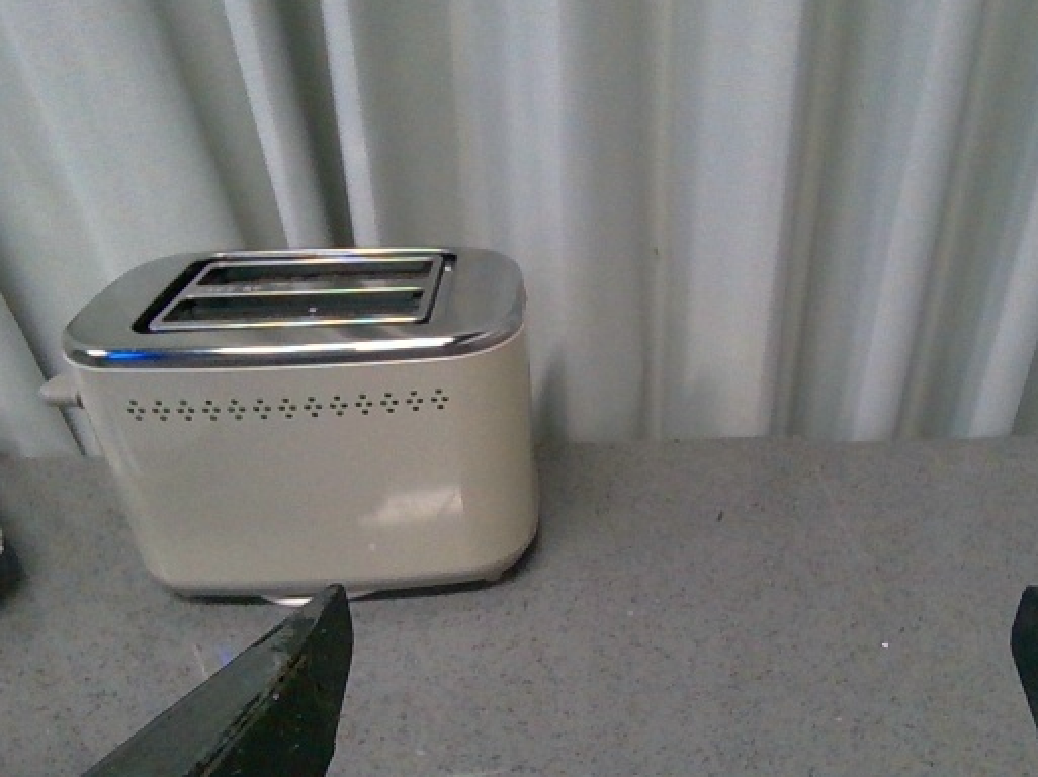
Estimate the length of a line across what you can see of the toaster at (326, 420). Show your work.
True span: about 23.7 cm
Endpoints: (96, 434), (528, 409)
Span in pixels = sqrt((528 - 96)^2 + (434 - 409)^2) = 433 px
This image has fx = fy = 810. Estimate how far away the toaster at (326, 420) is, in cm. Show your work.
Depth = focal length * true span / span in pixels = 810 * 23.7 / 433 = 44.3 cm
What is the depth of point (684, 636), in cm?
48.4
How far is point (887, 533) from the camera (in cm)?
57.2
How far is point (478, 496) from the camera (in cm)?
47.7
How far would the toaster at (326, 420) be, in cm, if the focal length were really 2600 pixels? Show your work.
Depth = focal length * true span / span in pixels = 2600 * 23.7 / 433 = 142.3 cm
